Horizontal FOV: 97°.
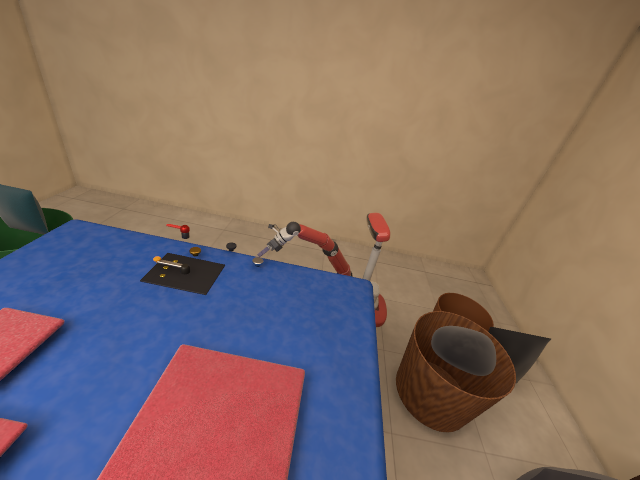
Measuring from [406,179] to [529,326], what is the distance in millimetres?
1830

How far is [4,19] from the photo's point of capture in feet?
8.119

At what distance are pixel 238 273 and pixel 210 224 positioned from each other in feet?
7.050

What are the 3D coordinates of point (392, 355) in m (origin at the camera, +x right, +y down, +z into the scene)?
(0.578, 0.921, 2.242)

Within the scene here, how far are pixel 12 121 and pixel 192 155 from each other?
159.6 cm

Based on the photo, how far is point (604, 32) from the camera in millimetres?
2226

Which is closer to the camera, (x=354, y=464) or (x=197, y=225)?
(x=354, y=464)

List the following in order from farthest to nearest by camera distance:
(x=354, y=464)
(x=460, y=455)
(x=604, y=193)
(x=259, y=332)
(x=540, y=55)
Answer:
(x=540, y=55)
(x=604, y=193)
(x=460, y=455)
(x=259, y=332)
(x=354, y=464)

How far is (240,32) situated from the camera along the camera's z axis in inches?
97.93

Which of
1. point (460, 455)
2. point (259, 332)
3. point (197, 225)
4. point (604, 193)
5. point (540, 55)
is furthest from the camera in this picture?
point (197, 225)

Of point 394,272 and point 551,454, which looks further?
point 394,272

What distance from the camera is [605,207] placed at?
215.2 centimetres

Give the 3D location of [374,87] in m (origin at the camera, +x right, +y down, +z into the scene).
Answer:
(0.504, -1.409, 2.600)

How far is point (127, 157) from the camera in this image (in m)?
3.242

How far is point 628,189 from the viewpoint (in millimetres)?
2013

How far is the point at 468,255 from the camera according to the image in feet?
11.284

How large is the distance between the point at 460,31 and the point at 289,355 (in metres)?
2.800

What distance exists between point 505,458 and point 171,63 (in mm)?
4089

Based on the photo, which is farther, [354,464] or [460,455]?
[460,455]

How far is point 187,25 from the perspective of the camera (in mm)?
2503

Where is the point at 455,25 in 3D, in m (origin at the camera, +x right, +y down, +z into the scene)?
(1.109, -1.756, 2.302)

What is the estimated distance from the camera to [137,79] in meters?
2.786

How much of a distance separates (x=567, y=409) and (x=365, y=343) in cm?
209.1
